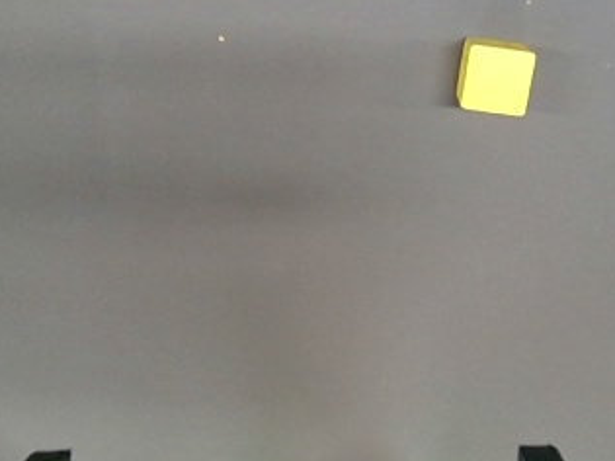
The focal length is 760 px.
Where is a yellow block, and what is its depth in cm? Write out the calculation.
Position in the image: (494, 71)
Edge pixels: (461, 71), (531, 82)
Span in pixels = √((531 − 461)² + (82 − 71)²) = 71 px
Real span ≈ 5.2 cm
Distance from the camera = focal length × real span ÷ span in pixels = 760 × 5.2 ÷ 71 = 55.7 cm
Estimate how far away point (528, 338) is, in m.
0.680
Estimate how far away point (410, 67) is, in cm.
61.1
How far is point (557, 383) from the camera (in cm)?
69.2
